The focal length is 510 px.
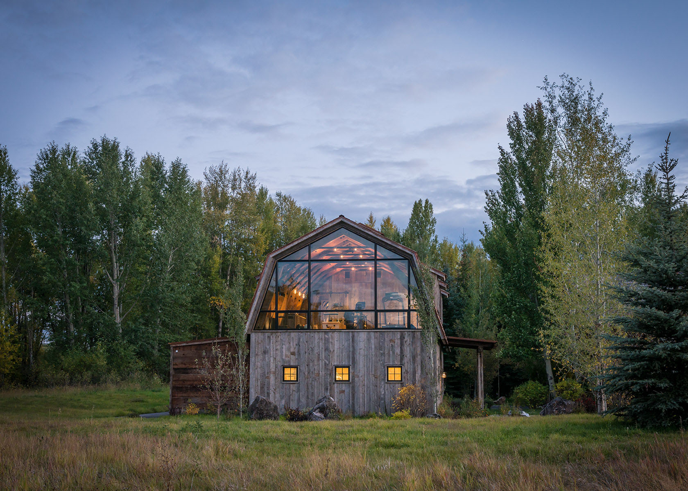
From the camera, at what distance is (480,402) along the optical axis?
1895 cm

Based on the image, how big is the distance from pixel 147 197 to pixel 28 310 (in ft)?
35.2

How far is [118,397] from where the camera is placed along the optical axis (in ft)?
73.8

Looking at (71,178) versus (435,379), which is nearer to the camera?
(435,379)

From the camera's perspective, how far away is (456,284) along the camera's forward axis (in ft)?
122

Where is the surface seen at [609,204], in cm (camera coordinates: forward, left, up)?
(1778, -932, 143)

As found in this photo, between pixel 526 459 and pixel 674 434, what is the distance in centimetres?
327

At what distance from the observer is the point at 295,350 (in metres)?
18.6

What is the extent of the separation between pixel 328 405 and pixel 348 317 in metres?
3.21

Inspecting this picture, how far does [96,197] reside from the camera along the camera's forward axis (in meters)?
30.8

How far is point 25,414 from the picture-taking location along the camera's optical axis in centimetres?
1727

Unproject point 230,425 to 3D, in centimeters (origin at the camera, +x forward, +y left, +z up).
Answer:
(1400, 313, -499)

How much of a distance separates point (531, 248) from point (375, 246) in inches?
375

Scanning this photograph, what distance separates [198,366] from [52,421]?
553 centimetres

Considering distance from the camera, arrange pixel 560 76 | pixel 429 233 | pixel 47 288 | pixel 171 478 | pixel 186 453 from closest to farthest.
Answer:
pixel 171 478, pixel 186 453, pixel 560 76, pixel 47 288, pixel 429 233

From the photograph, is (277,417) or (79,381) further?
(79,381)

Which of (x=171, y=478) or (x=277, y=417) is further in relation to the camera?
(x=277, y=417)

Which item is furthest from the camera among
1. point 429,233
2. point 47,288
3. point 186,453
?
point 429,233

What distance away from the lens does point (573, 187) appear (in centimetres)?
1914

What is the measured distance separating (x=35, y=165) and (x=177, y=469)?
3310cm

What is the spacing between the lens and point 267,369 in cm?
1862

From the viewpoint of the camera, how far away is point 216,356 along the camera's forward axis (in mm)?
19250

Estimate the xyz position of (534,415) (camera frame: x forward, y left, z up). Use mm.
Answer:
(17062, -6432, -5741)
